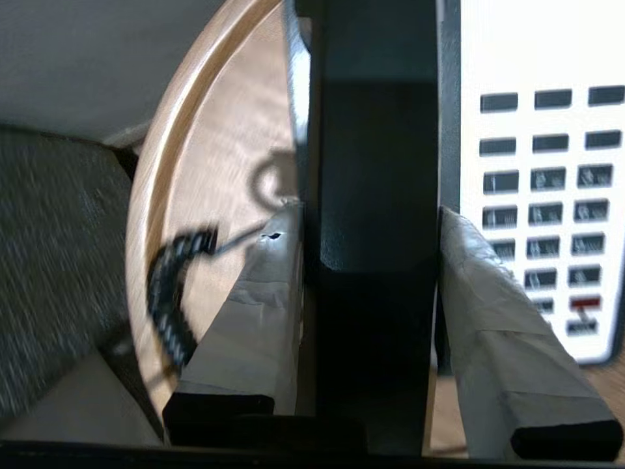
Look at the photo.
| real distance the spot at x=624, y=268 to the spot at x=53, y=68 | 45.9 centimeters |
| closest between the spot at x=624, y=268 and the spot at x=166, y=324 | The spot at x=624, y=268 |
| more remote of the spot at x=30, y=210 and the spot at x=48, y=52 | The spot at x=30, y=210 |
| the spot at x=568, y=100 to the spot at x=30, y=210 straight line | 50.1 centimeters |
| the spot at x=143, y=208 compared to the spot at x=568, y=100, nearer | The spot at x=568, y=100 |
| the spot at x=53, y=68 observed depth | 39.6 centimeters |
